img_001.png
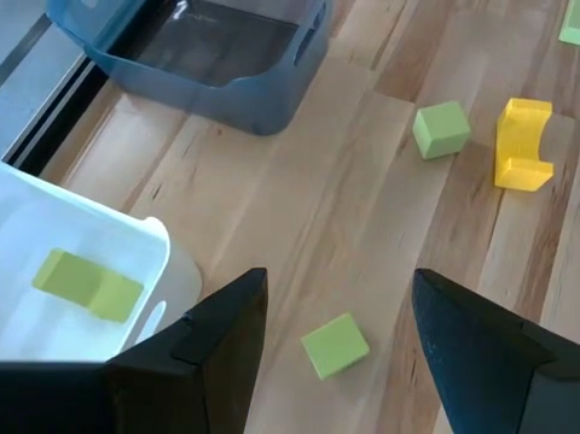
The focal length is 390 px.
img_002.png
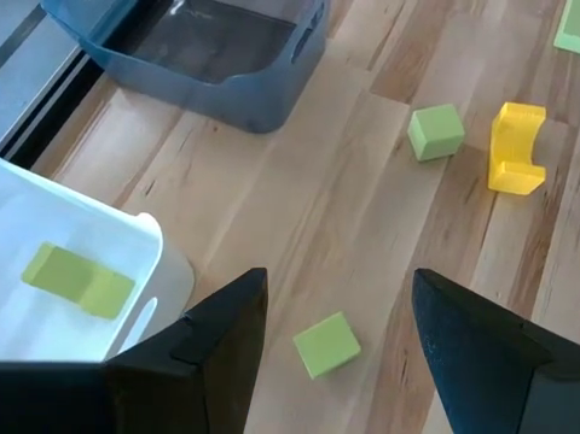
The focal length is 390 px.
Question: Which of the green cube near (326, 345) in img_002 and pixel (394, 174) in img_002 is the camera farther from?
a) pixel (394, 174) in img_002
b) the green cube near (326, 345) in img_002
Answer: a

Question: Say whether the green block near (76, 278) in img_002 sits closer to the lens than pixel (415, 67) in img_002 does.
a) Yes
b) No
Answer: a

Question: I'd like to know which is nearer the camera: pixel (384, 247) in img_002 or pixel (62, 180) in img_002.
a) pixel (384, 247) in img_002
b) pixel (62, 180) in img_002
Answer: a

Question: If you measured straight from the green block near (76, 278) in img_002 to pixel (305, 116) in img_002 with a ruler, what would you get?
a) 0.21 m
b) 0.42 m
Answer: a

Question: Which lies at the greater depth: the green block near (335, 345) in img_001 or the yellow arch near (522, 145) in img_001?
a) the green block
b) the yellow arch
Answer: b

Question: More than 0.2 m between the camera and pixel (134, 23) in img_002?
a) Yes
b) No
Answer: a

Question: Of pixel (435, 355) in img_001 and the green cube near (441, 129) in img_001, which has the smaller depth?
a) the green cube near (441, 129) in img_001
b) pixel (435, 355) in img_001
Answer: b

